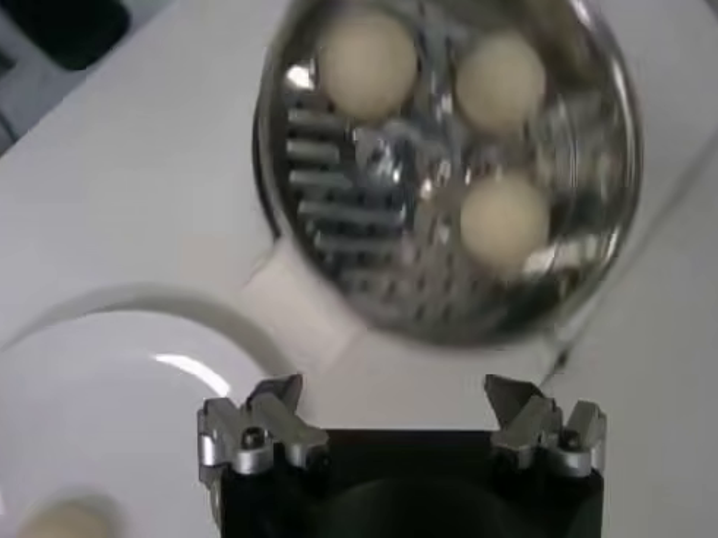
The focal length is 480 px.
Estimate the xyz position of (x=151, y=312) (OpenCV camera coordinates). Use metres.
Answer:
(-0.203, 0.042, 0.476)

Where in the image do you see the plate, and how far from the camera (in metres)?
[119,410], 0.477 metres

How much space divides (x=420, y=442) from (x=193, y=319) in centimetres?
39.5

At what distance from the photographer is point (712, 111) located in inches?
27.52

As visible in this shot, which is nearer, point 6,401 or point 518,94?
point 518,94

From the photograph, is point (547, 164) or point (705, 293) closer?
point (547, 164)

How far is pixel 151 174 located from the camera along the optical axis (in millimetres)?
489

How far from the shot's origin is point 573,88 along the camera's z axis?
1.322 ft

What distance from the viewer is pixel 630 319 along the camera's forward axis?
60.4 centimetres

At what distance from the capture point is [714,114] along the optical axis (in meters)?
0.700

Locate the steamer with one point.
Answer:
(587, 249)

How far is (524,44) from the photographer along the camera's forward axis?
15.23 inches

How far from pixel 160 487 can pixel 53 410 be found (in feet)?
0.430

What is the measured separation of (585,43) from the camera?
384 millimetres

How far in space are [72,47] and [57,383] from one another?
716 millimetres

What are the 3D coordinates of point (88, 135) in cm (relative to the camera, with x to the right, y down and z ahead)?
(-26.2, -12.9, 47.3)

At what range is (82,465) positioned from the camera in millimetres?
473

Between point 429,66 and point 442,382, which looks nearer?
point 429,66

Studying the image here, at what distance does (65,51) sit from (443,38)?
81.1 cm
